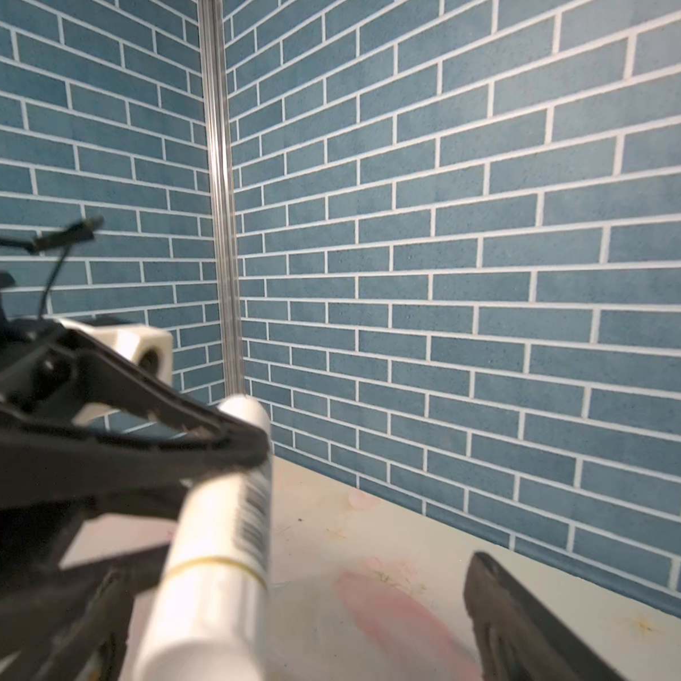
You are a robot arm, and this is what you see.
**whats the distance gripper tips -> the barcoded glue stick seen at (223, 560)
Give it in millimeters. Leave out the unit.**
18

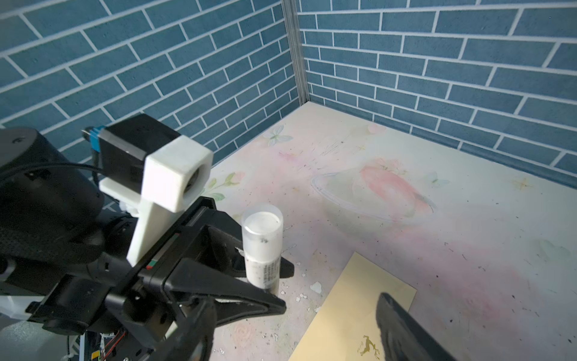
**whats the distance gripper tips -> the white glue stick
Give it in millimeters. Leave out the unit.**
35

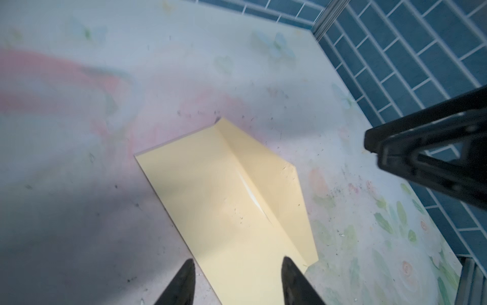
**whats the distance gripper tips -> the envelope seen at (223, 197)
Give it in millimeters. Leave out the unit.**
121

